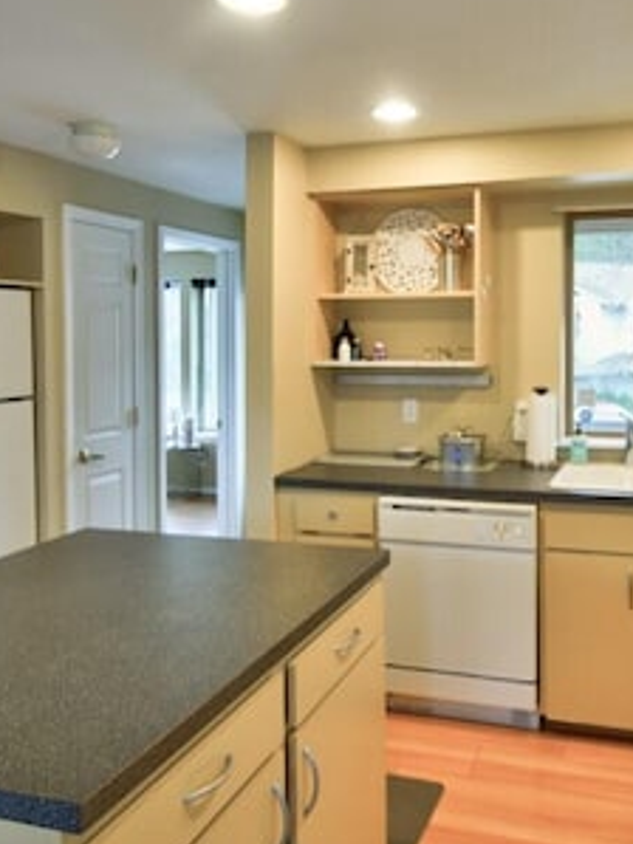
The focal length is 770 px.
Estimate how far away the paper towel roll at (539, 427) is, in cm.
331.4
